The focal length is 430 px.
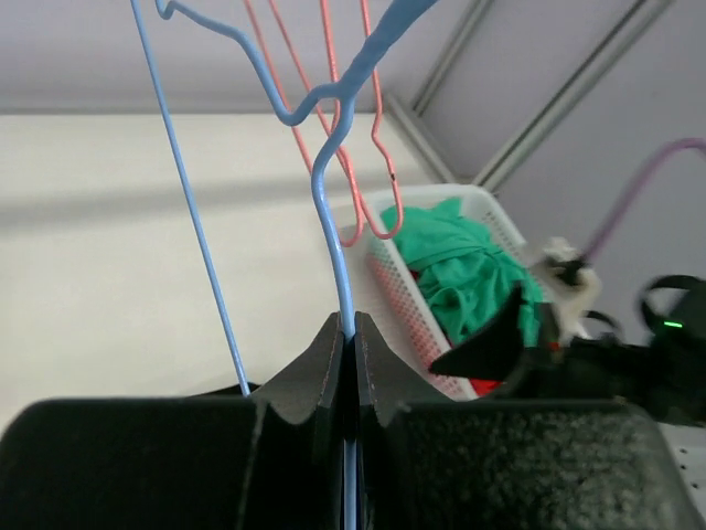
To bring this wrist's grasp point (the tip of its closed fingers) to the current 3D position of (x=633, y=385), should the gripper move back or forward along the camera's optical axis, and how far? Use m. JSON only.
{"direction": "forward", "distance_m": 0.155}

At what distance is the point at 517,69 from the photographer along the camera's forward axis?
819 millimetres

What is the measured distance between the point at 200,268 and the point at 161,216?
0.095 metres

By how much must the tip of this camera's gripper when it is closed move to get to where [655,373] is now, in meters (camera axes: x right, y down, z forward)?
(0.207, 0.053, 0.144)

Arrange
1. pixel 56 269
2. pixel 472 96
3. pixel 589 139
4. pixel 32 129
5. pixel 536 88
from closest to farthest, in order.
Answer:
pixel 56 269 < pixel 32 129 < pixel 589 139 < pixel 536 88 < pixel 472 96

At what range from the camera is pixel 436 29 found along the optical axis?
86.4cm

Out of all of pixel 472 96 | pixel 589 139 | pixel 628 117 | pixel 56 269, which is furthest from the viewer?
pixel 472 96

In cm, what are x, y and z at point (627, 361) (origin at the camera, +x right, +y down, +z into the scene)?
(19.6, 6.5, 31.0)

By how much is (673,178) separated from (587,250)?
0.565ft

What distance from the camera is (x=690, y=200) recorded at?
639mm

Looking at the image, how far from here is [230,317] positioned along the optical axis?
1.776 ft

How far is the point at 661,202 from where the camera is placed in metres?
0.669

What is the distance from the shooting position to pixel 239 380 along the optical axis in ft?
1.570

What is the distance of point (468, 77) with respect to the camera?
0.909 metres

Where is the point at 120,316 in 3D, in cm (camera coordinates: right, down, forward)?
(-26.8, 5.1, 49.0)

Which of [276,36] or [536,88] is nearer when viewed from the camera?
[276,36]

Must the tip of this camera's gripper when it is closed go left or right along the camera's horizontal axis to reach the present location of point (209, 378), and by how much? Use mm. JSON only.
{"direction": "left", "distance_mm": 165}

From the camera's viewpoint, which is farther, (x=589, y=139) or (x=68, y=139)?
(x=589, y=139)

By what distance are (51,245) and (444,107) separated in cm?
80.5

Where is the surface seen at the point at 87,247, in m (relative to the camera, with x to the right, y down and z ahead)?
(-0.324, -0.029, 0.519)

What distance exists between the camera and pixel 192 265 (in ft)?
1.838

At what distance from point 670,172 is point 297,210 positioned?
22.64 inches

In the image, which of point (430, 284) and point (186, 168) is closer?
point (430, 284)

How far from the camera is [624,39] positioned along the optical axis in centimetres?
57.2

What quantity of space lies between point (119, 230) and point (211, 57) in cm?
32.7

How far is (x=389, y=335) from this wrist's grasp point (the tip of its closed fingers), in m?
0.480

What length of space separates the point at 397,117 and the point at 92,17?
57.3cm
